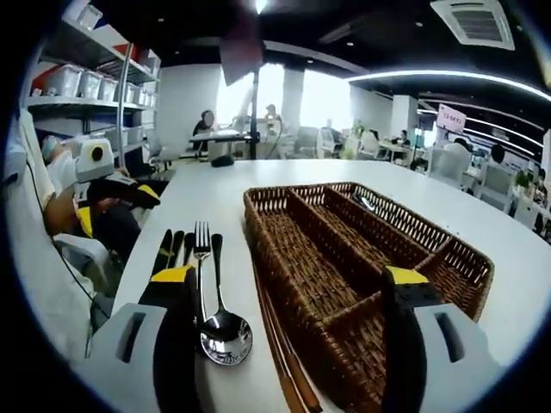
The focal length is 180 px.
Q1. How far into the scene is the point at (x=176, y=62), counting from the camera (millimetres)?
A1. 2945 mm.

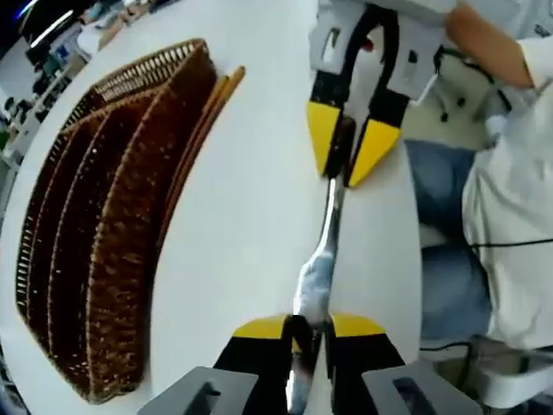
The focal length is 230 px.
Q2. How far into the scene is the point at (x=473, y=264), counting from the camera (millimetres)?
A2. 259 mm.

